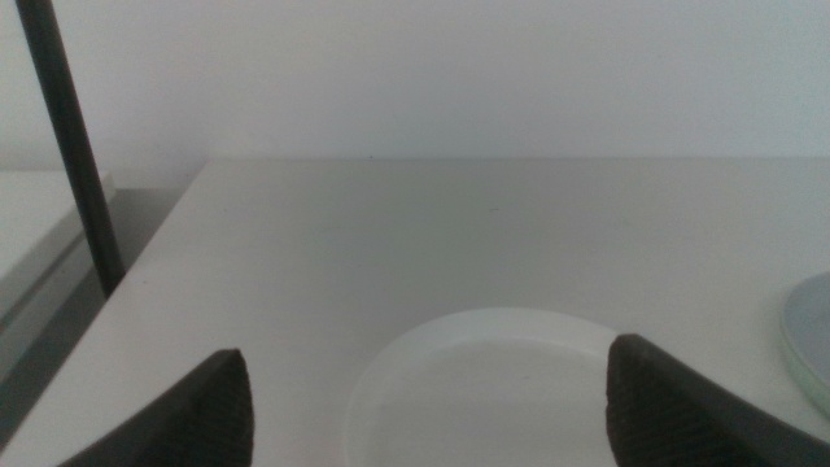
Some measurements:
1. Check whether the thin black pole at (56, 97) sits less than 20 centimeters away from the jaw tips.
no
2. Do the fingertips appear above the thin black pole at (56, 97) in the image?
no
